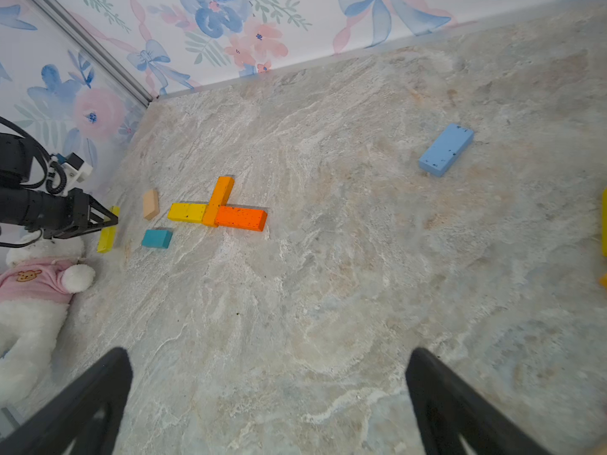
1. With the camera turning leftward, would whatever is at the centre of the current view leave the shot later or earlier than the light blue block at (437, 160)?
later
2. Poking the deep orange block at (242, 218) so it drifts away from the light blue block at (437, 160): left or right side, as the camera sees it?
right
3. Relative to the deep orange block at (242, 218), does the gripper go toward or away from it when sliding slightly right in the camera's view?
away from
